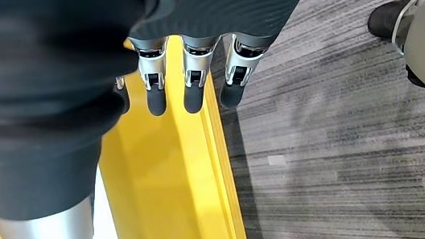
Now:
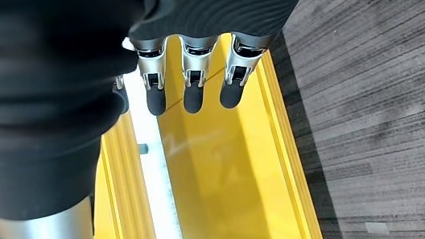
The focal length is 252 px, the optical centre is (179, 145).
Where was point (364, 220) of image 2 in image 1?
[267, 154]
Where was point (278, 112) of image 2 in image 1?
hidden
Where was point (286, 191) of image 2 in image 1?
[200, 125]
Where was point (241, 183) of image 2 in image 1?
[160, 122]
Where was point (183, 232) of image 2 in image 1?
[105, 180]
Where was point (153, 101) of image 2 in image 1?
on the gripper
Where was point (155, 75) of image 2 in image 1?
on the gripper
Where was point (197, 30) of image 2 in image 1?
on the gripper
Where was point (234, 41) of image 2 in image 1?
on the gripper
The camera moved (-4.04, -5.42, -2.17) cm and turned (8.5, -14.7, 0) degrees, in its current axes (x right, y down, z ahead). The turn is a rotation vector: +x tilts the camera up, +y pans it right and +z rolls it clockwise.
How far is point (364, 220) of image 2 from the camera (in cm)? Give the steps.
In image 1: (267, 154)
Lens distortion: small
With the camera's turn undone = (267, 154) rotated by (-8.5, 14.7, 0) degrees = (351, 196)
Disparity in y = 196 - 220 = -24 px
Pixels from centre = 196 - 145 = 51 px
Depth = (focal length * move down - pixels from centre * move ahead) / disparity = (252 * (-5.42) - 51 * (-2.17)) / (-24) = (-1365.84 - (-110.67)) / (-24) = -1255.17 / (-24) = 52.3 cm
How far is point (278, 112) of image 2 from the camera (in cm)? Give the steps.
In image 1: hidden, so can't triangulate
Estimated depth ~ 46.5 cm
